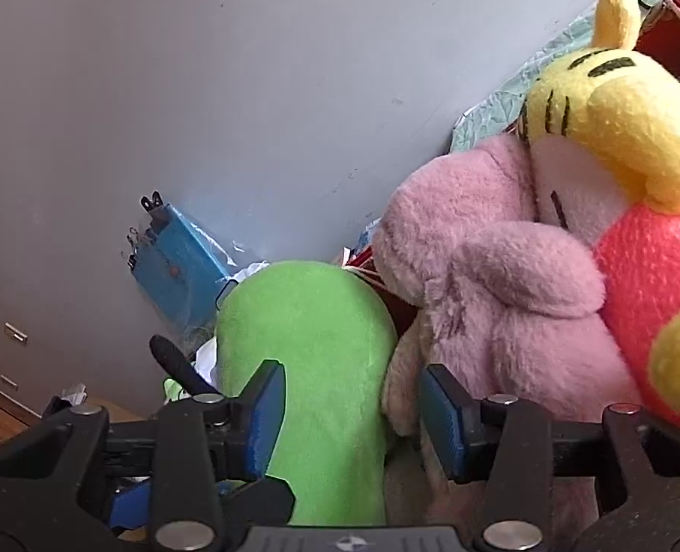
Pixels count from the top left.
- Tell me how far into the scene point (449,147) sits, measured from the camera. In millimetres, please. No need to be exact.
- 648 mm
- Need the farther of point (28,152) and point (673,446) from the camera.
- Point (28,152)
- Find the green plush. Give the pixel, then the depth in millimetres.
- (315,351), 198 mm
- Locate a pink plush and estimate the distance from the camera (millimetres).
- (502,276), 151 mm
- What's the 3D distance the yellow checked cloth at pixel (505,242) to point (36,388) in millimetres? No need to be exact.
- Yellow checked cloth not visible
